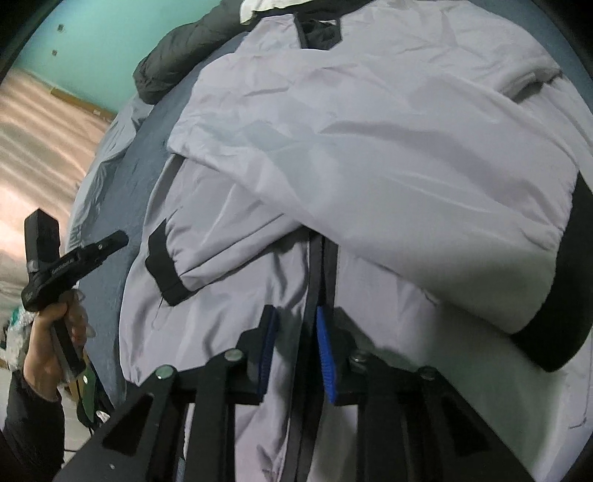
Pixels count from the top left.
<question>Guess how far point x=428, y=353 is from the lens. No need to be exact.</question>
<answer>Roughly 0.08 metres from the viewpoint.</answer>
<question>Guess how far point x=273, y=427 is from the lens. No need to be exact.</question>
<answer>Roughly 0.10 metres from the viewpoint.</answer>
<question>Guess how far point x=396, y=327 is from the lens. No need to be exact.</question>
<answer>Roughly 0.10 metres from the viewpoint.</answer>
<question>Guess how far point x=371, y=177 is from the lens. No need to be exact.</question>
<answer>Roughly 0.09 metres from the viewpoint.</answer>
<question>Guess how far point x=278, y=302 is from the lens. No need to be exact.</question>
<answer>Roughly 0.13 metres from the viewpoint.</answer>
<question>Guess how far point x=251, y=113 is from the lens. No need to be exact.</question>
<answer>Roughly 0.18 metres from the viewpoint.</answer>
